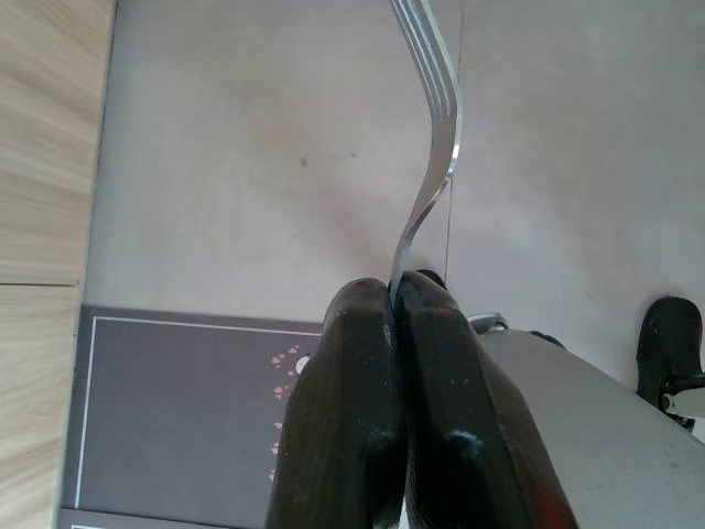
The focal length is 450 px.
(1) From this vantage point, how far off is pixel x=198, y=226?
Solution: 0.681 m
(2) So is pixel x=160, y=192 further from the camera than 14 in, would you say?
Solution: yes
